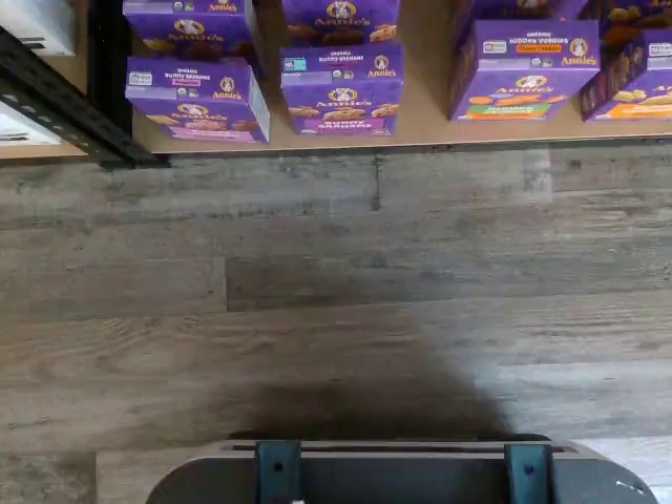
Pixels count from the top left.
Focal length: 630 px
Query: Which of the two, the spot at (380, 21) or the spot at (16, 269), is further from the camera?
Result: The spot at (16, 269).
Query: what depth is the spot at (389, 161) at
Result: 97.6 cm.
Query: The spot at (197, 200) is how far from the camera?
Result: 97.5 cm.
Query: Let me know the depth of the spot at (394, 322).
Result: 94.9 cm.
Query: Between the spot at (380, 21) and the spot at (197, 200), what's the distance?
Result: 38.8 cm.
Query: Judge whether the spot at (401, 391) lies more than 50 cm away from the camera.
Result: Yes.
Query: Check whether the distance from the camera to the spot at (529, 260) is below 200 cm.
Result: Yes.
